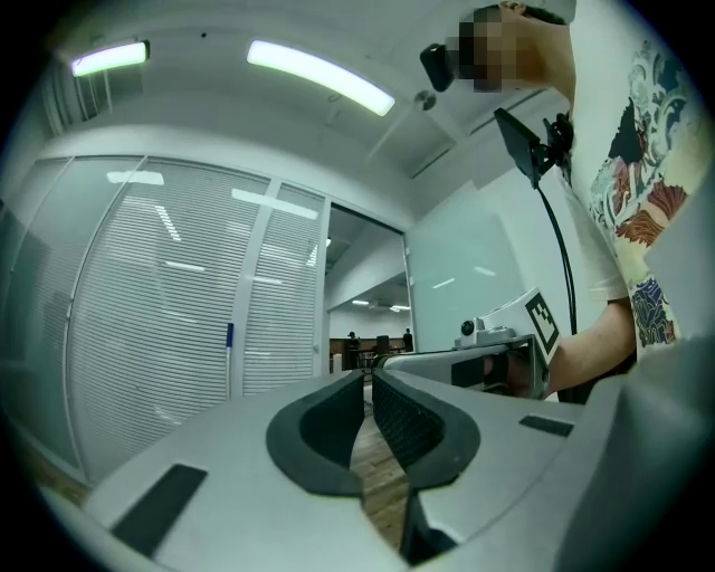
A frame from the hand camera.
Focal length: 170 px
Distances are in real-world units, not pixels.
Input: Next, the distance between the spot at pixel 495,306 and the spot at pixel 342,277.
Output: 363.8 cm.
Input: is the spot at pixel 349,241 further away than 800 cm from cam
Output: No.
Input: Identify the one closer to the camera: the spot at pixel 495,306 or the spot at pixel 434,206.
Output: The spot at pixel 495,306.
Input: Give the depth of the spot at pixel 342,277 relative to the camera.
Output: 434.1 cm.
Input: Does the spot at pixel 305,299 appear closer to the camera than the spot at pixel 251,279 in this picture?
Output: No.
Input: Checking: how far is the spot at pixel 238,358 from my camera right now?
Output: 80.5 cm.
